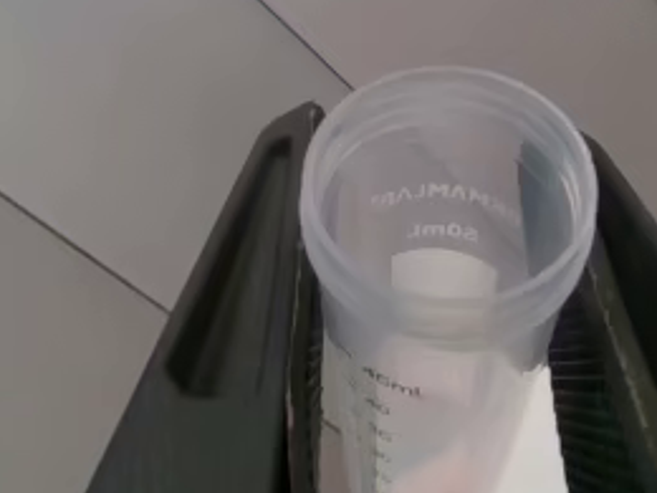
Along the camera's viewing axis, the surface at <440, 104> is 10.5 centimetres out.
The surface at <296, 21> lies at roughly 100.1 centimetres from the camera.
Of the surface at <552, 54> and the surface at <418, 423>, the lower depth value goes to the surface at <418, 423>.
The estimated distance from the surface at <552, 54> to the surface at <440, 104> is 89.2 centimetres.
From the lens, the surface at <26, 13> is about 92.9 centimetres away.
From the lens, the surface at <109, 256> is about 107.3 centimetres away.
In this image, the depth of the surface at <79, 11> is roughly 94.3 centimetres.
